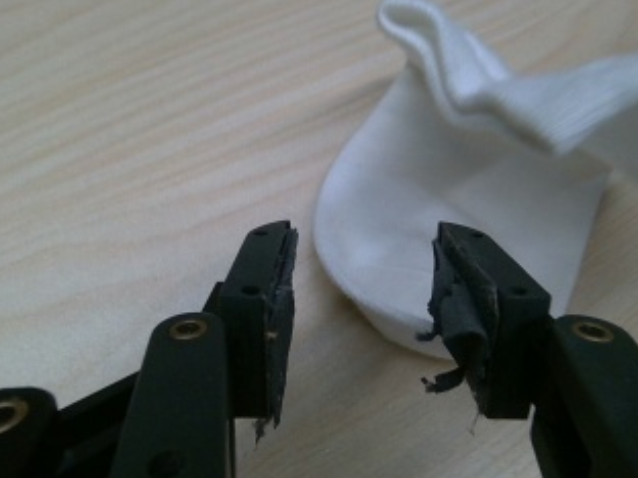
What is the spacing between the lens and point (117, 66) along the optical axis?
163 millimetres

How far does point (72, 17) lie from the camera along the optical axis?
17.3 centimetres

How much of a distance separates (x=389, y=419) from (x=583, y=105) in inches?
3.31

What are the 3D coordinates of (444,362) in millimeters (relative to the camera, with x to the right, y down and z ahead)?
(34, 34, 121)

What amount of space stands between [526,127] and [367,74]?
0.332 feet

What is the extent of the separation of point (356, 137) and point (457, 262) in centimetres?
7.8

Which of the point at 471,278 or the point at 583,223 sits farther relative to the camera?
the point at 583,223

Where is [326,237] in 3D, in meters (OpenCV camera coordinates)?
(0.002, 0.000, 0.127)

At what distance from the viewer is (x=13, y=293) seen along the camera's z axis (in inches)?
4.82

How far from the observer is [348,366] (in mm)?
119

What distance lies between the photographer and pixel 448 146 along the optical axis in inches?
5.91

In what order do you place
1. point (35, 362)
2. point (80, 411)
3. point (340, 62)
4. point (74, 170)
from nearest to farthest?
point (80, 411) < point (35, 362) < point (74, 170) < point (340, 62)

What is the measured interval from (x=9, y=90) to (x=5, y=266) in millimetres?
68

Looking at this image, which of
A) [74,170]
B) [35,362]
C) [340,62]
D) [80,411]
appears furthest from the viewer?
[340,62]

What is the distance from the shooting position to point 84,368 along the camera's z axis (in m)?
0.115

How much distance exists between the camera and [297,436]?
0.111 metres

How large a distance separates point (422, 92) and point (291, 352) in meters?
0.102

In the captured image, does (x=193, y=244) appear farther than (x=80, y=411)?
Yes

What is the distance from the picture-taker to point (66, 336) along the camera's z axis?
11.8cm

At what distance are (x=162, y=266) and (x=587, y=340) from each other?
0.351 feet

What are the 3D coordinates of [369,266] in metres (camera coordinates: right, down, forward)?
(0.014, 0.008, 0.123)

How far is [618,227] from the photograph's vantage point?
0.145 metres
